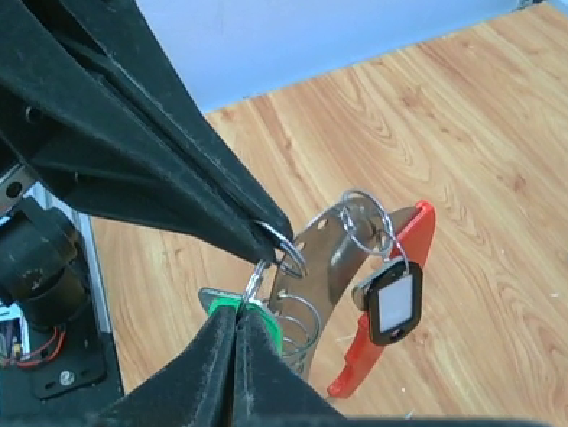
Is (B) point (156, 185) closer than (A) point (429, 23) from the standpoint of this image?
Yes

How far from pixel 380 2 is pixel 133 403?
82.8cm

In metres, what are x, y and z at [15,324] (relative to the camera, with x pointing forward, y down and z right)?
(0.571, 0.117, -0.282)

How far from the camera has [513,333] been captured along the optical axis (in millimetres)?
512

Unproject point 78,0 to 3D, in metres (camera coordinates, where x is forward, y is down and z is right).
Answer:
(0.137, -0.051, -0.050)

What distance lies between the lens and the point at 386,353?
51.1 centimetres

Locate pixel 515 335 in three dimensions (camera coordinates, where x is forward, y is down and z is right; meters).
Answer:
(0.511, 0.110, 0.210)

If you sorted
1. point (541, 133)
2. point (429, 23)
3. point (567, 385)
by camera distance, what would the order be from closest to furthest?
point (567, 385)
point (541, 133)
point (429, 23)

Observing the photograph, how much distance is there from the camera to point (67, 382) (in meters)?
0.512

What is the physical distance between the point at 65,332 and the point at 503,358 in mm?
417

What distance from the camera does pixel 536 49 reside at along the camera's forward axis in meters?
0.780

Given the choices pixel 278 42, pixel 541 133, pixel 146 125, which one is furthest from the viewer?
pixel 278 42

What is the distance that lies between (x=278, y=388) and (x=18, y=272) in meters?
0.430

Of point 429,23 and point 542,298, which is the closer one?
point 542,298

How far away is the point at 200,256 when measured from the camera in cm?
60.6

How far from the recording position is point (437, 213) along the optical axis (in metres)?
0.612

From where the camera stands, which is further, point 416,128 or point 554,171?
point 416,128

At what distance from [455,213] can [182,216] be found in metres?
0.488

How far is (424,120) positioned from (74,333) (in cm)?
47.7

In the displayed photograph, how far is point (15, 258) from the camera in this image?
0.457m

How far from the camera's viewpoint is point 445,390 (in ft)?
1.584

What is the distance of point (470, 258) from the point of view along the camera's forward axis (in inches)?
22.43

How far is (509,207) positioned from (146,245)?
0.396 m
